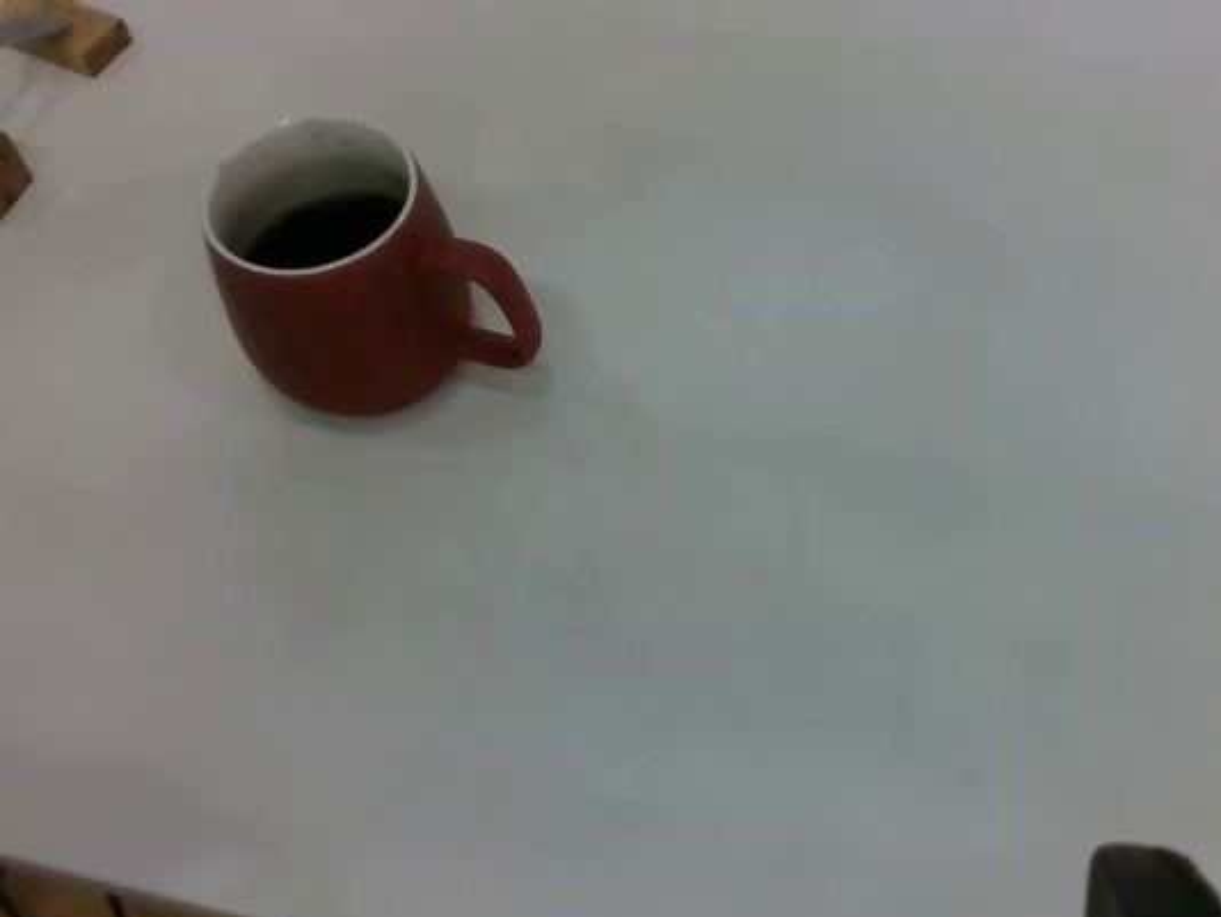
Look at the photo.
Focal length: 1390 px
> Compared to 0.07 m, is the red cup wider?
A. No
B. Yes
B. Yes
